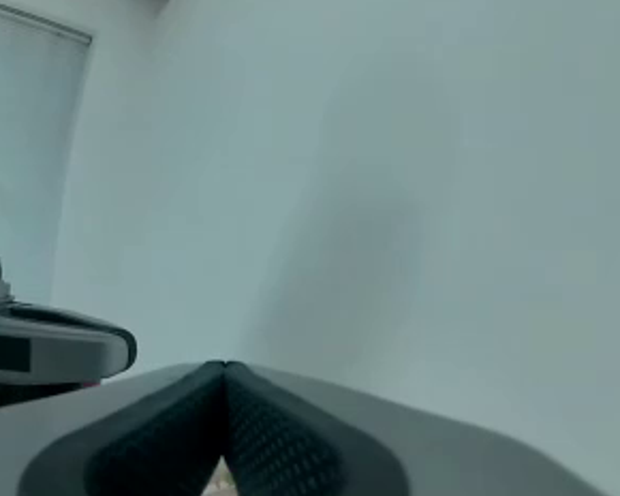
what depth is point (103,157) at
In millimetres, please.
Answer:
1047
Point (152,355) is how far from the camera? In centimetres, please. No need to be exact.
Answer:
81
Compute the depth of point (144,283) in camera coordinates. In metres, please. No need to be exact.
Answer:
0.88
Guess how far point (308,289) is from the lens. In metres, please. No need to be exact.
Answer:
0.53
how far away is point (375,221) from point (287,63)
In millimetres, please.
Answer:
384
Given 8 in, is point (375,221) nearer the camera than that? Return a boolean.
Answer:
False
